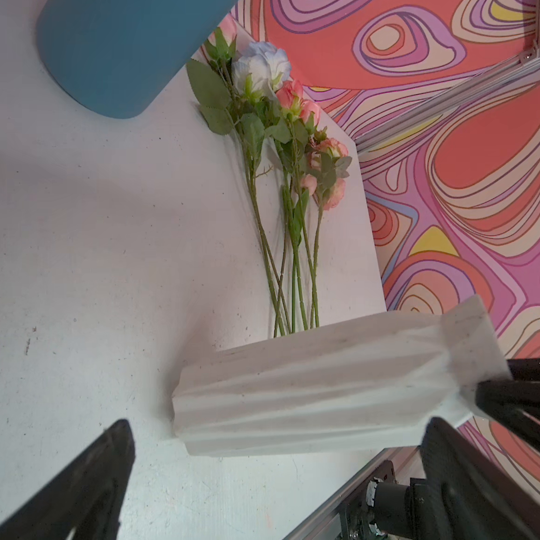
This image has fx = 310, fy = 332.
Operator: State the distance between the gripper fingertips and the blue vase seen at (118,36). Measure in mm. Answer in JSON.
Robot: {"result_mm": 273}
